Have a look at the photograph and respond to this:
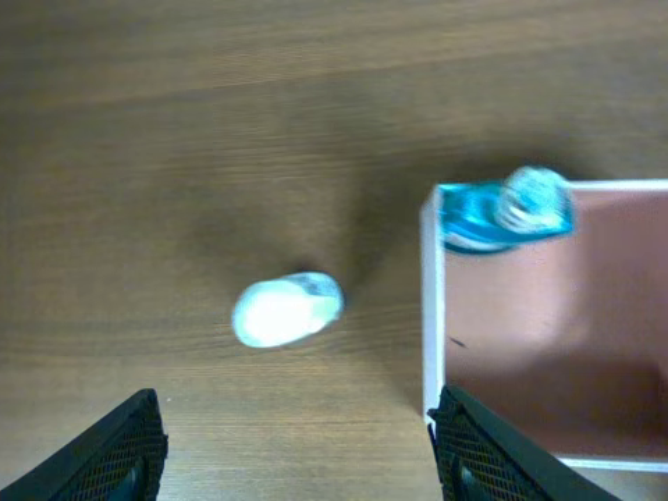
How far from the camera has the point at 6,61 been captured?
48.6cm

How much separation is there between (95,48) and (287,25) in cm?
21.6

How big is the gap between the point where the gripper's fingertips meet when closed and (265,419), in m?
0.348

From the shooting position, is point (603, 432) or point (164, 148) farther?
point (164, 148)

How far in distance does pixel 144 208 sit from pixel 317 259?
7.36 inches

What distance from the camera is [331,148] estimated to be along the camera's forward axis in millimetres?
444

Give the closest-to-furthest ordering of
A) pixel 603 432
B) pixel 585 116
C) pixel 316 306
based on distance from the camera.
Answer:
pixel 316 306
pixel 603 432
pixel 585 116

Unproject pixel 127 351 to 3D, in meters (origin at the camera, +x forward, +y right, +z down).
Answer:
(0.431, -0.204, 0.100)

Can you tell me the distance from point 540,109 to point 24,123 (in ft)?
1.762

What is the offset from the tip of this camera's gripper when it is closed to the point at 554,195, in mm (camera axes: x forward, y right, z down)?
(154, 125, -63)

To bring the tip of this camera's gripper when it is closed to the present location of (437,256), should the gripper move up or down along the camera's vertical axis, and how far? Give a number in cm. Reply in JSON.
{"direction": "up", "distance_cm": 2.9}

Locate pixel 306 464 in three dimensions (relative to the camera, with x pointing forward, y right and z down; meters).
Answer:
(0.409, -0.025, 0.194)

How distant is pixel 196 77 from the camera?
465 millimetres

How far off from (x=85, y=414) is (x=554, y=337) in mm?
446

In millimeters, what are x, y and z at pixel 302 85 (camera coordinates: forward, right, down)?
(455, -32, -167)

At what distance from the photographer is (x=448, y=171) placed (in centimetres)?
43.4

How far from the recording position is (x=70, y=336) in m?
0.437

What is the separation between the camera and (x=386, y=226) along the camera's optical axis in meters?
0.431

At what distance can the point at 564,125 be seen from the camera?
1.420 feet

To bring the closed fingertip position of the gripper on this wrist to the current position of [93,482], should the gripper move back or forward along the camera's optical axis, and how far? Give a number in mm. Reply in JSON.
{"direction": "back", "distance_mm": 32}

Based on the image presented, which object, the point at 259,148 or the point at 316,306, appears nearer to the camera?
the point at 316,306

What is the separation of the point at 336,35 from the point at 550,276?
0.312 meters

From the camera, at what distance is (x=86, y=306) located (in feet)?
1.444

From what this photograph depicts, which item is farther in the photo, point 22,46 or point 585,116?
point 22,46

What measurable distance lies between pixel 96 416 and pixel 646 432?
49.2cm

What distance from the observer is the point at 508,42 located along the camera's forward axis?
44.7cm

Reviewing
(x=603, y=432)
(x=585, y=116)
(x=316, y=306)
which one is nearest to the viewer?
(x=316, y=306)
